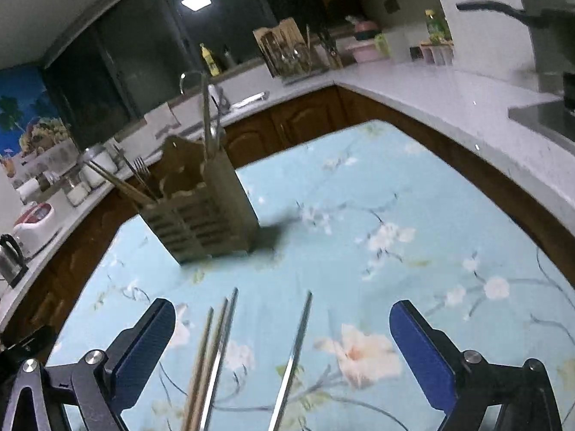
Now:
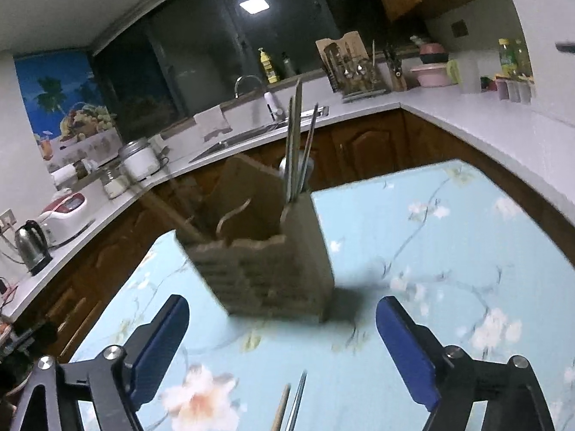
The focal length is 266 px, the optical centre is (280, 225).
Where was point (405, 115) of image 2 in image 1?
[339, 90]
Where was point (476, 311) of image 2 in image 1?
[372, 224]
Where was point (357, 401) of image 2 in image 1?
[275, 300]
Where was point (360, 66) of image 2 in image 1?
[296, 51]
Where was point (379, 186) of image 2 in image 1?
[301, 150]
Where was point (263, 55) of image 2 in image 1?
[204, 50]
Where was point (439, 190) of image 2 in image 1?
[352, 145]
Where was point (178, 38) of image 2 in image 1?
[124, 43]
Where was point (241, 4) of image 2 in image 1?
[183, 3]
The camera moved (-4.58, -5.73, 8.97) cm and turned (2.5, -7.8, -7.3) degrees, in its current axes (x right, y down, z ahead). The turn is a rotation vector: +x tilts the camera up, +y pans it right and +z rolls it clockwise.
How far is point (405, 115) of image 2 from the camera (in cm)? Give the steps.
In image 1: (339, 90)
Lens distortion: too large to triangulate
Depth ≈ 101.1 cm
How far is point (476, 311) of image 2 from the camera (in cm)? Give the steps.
In image 1: (372, 224)
Lens distortion: too large to triangulate
Depth ≈ 20.4 cm
